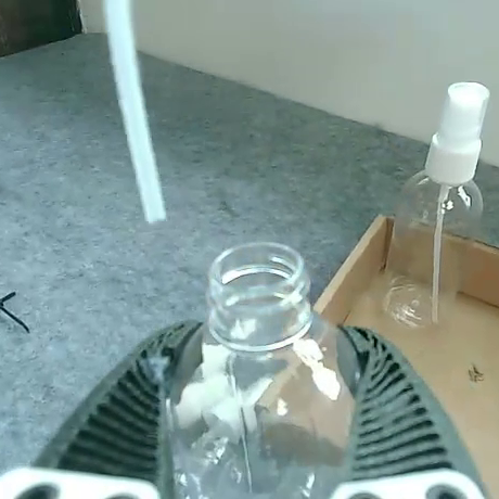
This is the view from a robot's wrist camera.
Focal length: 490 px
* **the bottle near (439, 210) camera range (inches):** 9
